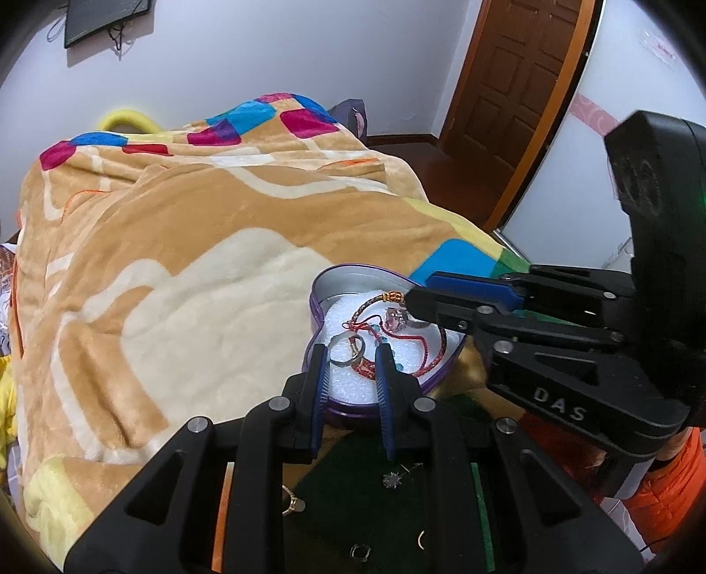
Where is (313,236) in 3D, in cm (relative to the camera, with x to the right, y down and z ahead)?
(-3.5, -4.3, 23.7)

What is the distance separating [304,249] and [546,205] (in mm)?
1121

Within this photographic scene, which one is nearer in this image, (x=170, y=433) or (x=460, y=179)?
(x=170, y=433)

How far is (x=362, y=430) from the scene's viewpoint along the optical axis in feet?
0.449

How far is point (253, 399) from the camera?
0.143 meters

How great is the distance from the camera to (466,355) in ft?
0.580

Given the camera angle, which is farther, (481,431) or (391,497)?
(391,497)

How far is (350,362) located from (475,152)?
2.020 m

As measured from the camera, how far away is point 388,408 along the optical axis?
80 mm

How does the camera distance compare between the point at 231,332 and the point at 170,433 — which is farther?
the point at 231,332

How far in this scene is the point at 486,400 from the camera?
14.8 centimetres

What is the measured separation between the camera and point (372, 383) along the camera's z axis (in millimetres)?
134

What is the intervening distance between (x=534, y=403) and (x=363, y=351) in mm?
100

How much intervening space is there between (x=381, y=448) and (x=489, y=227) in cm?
126.0

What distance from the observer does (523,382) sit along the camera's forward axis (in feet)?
0.231

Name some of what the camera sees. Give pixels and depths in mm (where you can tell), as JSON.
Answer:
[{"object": "small clasp", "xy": [360, 552]}, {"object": "gold ring", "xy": [291, 504]}, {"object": "tan patterned blanket", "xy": [177, 247], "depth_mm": 186}, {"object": "pink-stone ring", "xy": [396, 319]}, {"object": "silver band ring", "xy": [347, 350]}, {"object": "silver star pendant", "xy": [393, 479], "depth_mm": 119}]

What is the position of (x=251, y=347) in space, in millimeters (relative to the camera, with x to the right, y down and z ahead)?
(-67, 41, 166)

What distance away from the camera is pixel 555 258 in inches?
36.97
